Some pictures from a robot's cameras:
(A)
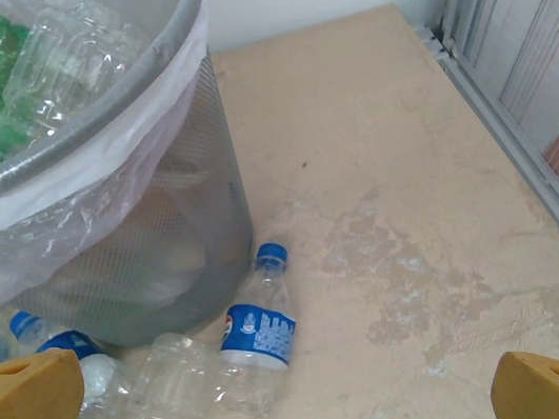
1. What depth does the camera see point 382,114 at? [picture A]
0.521 m
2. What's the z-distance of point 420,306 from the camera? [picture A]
0.387 m
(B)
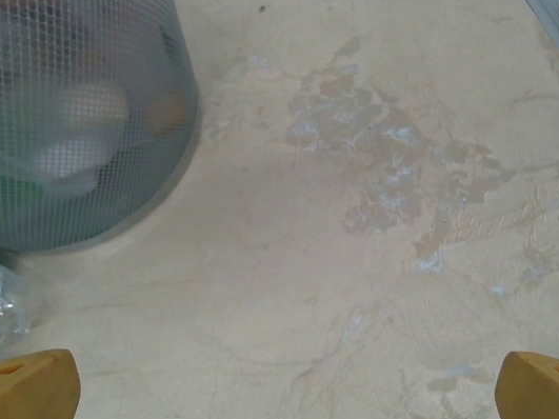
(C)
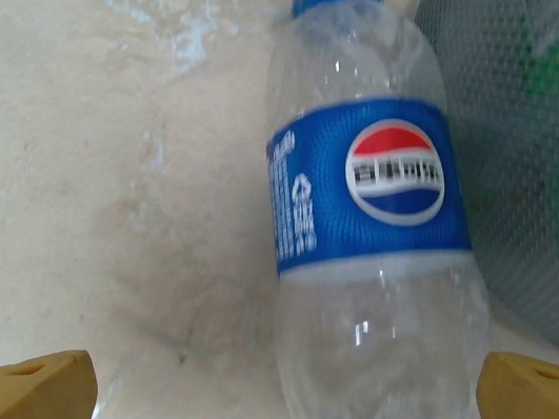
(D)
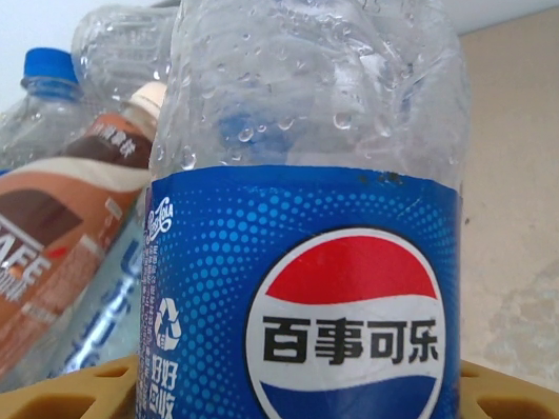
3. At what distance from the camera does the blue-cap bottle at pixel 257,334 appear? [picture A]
0.348 m
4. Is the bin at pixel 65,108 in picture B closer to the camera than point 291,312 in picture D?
nope
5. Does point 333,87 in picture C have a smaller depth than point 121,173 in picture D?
yep
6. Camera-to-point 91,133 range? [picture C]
0.144 m
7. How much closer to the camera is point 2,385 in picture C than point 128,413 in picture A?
0.252 m
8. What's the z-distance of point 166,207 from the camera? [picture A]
0.243 m
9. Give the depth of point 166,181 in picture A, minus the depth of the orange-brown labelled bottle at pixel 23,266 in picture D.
0.085 m
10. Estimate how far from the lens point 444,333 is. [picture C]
0.099 m
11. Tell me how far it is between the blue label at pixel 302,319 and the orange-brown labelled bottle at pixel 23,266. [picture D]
0.133 m
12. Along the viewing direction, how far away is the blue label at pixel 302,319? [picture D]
0.054 m
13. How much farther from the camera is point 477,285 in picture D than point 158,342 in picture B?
0.121 m
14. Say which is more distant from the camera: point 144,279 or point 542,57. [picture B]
point 542,57
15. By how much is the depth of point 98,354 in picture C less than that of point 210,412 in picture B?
0.124 m
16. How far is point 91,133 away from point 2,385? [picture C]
0.093 m
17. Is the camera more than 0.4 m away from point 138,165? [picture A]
nope
